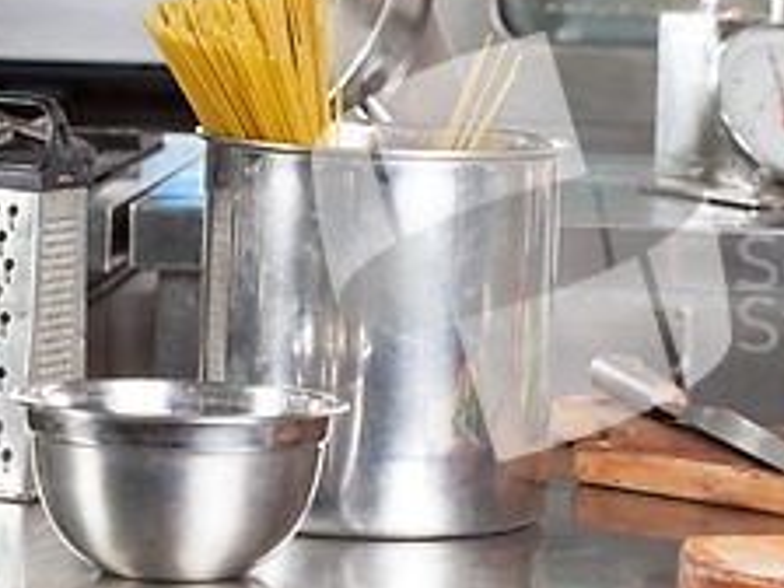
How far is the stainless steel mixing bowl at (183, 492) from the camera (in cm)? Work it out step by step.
Edges: (23, 407), (346, 407)
True span ≈ 19.2 cm
Apparent span = 346 - 23 = 323 px
Focal length ≈ 3020 px
Depth = focal length × true span / apparent span = 3020 × 19.2 / 323 = 179.5 cm
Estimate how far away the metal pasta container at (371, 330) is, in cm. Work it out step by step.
Edges: (379, 125), (379, 541)
True span ≈ 27.1 cm
Apparent span = 541 - 125 = 416 px
Depth = focal length × true span / apparent span = 3020 × 27.1 / 416 = 196.7 cm
